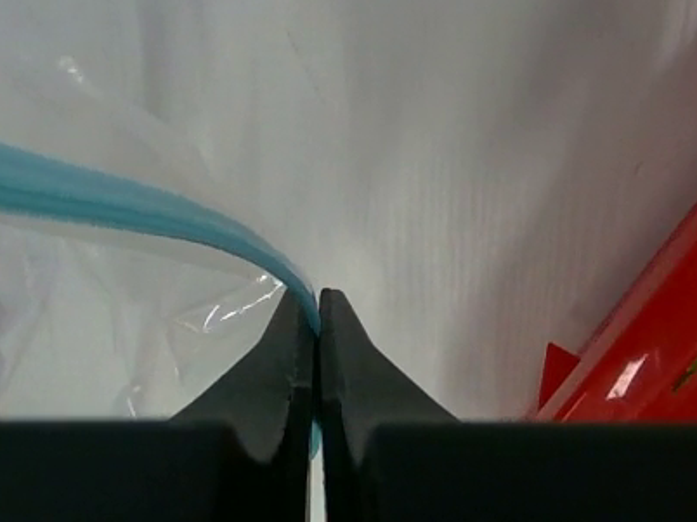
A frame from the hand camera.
[request] Find the distance between the spot at pixel (677, 319) and the camera. Tell me briefly.
[reply] It's roughly 0.131 metres from the lens.
[request] I wonder if the spot at pixel (656, 6) is further away from the camera than the spot at pixel (222, 302). True or false?
[reply] false
[request] How far does the spot at pixel (437, 332) lie from the point of view of this shot? Tell me briefly.
[reply] About 0.242 metres from the camera.
[request] quick q: the spot at pixel (482, 54) under 0.084 metres from the cam? True or false?
[reply] false
[request] Estimate how far from the lens the spot at pixel (649, 262) is. Tell me briefly.
[reply] Close to 0.204 metres.
[request] Looking at this photo, what's the depth of the spot at pixel (436, 23)? Tell me briefly.
[reply] Its depth is about 0.196 metres.
[request] Distance from the spot at pixel (677, 319) to the spot at pixel (649, 262)? Tell me briefly.
[reply] Roughly 0.079 metres.
